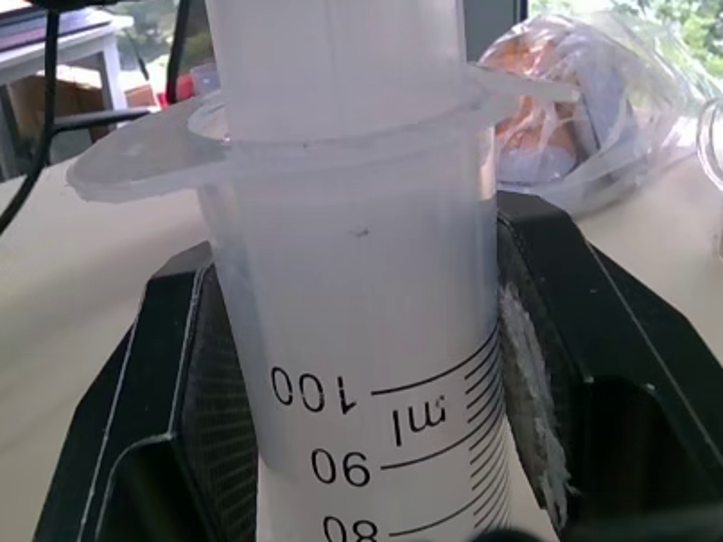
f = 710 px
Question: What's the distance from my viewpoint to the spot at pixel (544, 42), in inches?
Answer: About 20.1 in.

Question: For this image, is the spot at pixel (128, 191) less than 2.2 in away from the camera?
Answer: Nope.

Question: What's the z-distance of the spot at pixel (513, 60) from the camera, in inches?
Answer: The depth is 19.7 in.

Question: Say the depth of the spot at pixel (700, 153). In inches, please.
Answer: 18.6 in, roughly.

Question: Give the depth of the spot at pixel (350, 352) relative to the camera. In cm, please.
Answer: That's 7.5 cm.

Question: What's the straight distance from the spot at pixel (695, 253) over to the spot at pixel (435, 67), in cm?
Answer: Approximately 40.3 cm.

